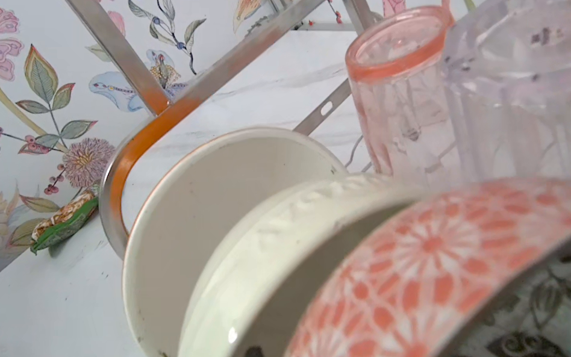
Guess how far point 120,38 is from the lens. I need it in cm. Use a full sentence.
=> Looking through the camera, point 120,38 is about 21.9cm away.
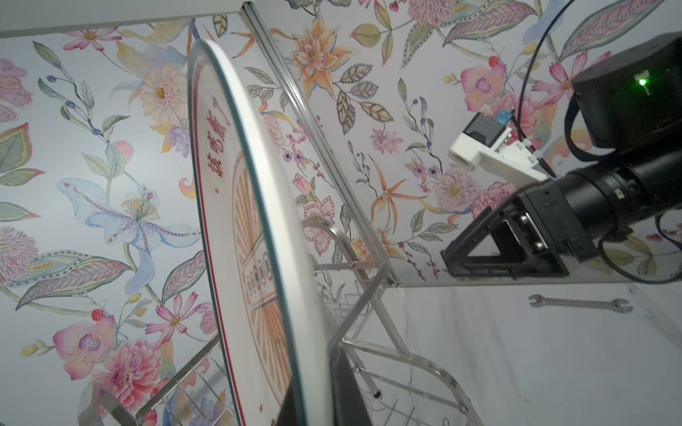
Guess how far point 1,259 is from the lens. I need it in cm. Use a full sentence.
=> Looking through the camera, point 1,259 is about 40.8cm away.
